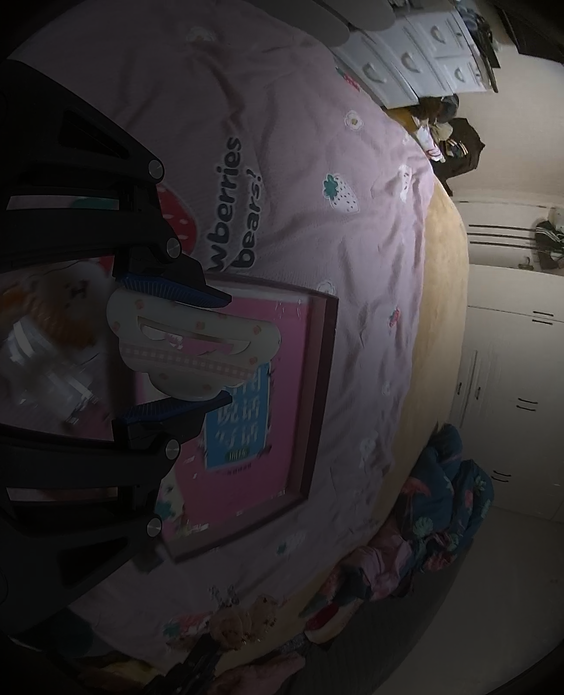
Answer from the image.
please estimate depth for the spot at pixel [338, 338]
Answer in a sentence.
The camera depth at the spot at pixel [338, 338] is 14.8 inches.
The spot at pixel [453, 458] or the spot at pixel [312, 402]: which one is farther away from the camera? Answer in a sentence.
For the spot at pixel [453, 458] versus the spot at pixel [312, 402], the deeper object is the spot at pixel [453, 458].
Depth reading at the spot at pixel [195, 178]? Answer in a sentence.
The camera depth at the spot at pixel [195, 178] is 7.7 inches.
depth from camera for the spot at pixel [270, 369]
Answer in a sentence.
The spot at pixel [270, 369] appears at a camera distance of 12.0 inches.
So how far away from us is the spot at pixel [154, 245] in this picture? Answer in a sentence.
Seen from the camera, the spot at pixel [154, 245] lies at a depth of 2.7 inches.
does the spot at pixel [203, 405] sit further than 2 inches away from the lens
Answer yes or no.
Yes.
